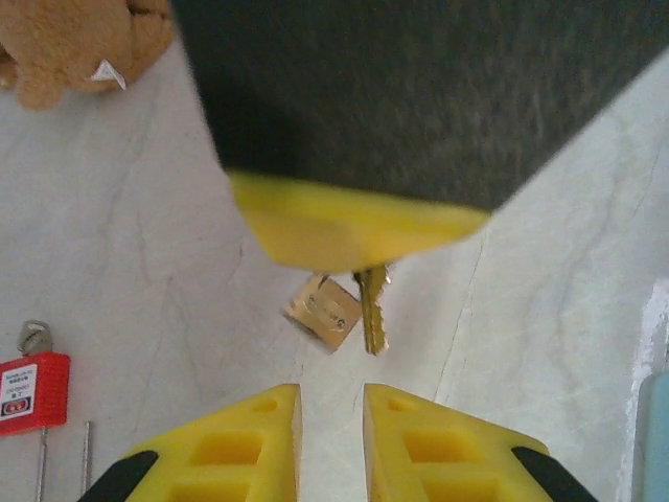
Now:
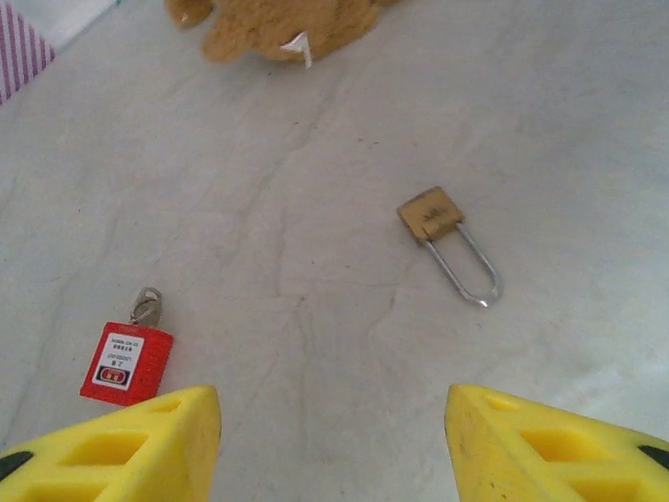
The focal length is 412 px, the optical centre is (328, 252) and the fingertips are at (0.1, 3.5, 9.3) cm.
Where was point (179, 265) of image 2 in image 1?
[58, 294]
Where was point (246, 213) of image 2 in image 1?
[106, 229]
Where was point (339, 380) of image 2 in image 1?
[215, 330]
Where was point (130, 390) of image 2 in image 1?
[35, 412]
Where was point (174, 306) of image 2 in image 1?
[62, 330]
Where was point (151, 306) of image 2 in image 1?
[38, 337]
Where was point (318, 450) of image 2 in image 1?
[212, 391]
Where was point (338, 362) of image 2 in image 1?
[211, 317]
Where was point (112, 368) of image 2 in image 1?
[13, 401]
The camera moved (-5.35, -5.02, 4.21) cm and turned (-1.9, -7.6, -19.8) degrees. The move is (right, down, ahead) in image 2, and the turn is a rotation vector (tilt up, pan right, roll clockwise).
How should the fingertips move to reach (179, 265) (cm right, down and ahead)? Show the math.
In image 1: (58, 294)
Lens distortion: small
With the camera's turn undone = (58, 294) rotated by (1.9, 7.6, 19.8) degrees = (133, 200)
Shift in y = 200 - 265 = -65 px
Pixels from centre = 200 - 252 = -52 px
Depth = (focal length * move down - pixels from centre * move ahead) / shift = (412 * (-5.02) - (-52) * 4.21) / (-65) = (-2068.24 - (-218.92)) / (-65) = -1849.32 / (-65) = 28.5 cm
Right of the camera = (x - centre x) * depth / focal length = (179 - 328) * 28.5 / 412 = -10.3 cm
Down from the camera = (y - centre y) * depth / focal length = (265 - 252) * 28.5 / 412 = 0.9 cm
Offset = (right, down, depth) - fingertips = (-10.3, 0.9, 28.5) - (0.1, 3.5, 9.3) = (-10.4, -2.6, 19.2) cm
Between the fingers? no
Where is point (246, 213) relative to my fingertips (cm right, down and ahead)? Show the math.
In image 1: (106, 229)
Lens distortion: small
With the camera's turn undone = (106, 229) rotated by (1.9, 7.6, 19.8) degrees = (192, 156)
Shift in y = 156 - 213 = -57 px
Pixels from centre = 156 - 252 = -96 px
Depth = (focal length * move down - pixels from centre * move ahead) / shift = (412 * (-5.02) - (-96) * 4.21) / (-57) = (-2068.24 - (-404.16)) / (-57) = -1664.08 / (-57) = 29.2 cm
Right of the camera = (x - centre x) * depth / focal length = (246 - 328) * 29.2 / 412 = -5.8 cm
Down from the camera = (y - centre y) * depth / focal length = (213 - 252) * 29.2 / 412 = -2.8 cm
Offset = (right, down, depth) - fingertips = (-5.8, -2.8, 29.2) - (0.1, 3.5, 9.3) = (-5.9, -6.3, 19.9) cm
Between the fingers? no
